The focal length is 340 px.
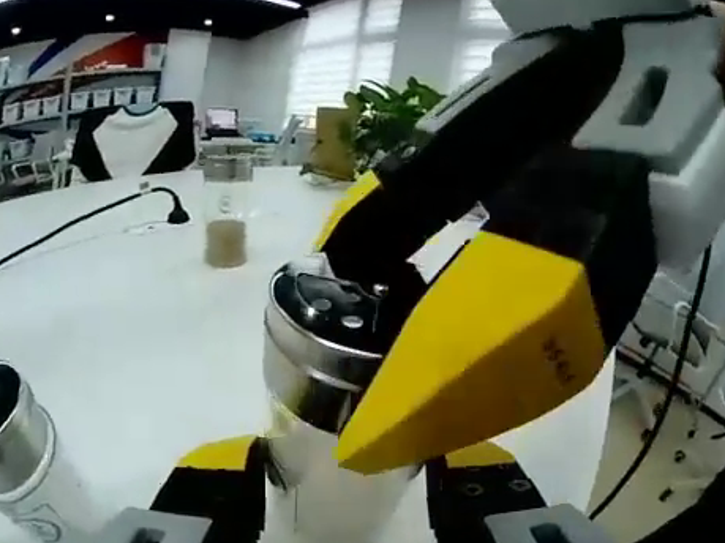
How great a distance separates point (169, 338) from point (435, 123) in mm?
236

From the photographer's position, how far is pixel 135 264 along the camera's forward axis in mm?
323

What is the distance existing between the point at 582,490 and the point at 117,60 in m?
5.372

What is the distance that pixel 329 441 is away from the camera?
7.1 centimetres

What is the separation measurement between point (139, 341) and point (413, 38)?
3.237m

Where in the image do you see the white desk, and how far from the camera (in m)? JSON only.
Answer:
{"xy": [133, 344], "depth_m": 0.207}

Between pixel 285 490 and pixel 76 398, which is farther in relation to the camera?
pixel 76 398

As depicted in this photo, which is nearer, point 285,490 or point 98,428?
point 285,490

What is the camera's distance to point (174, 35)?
329.6 cm

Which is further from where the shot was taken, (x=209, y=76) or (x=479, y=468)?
(x=209, y=76)

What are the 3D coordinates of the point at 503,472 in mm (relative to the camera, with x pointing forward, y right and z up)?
(76, 41, -56)

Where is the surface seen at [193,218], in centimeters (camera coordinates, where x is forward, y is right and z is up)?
(50.1, -28.0, 9.2)

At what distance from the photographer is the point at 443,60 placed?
2.368 m

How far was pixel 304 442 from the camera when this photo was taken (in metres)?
0.074

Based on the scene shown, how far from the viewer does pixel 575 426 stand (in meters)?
0.202

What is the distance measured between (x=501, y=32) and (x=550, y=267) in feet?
9.557

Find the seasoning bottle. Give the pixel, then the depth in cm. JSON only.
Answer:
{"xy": [337, 390], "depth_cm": 6.6}

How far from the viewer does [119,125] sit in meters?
0.844

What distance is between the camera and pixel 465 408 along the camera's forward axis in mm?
39
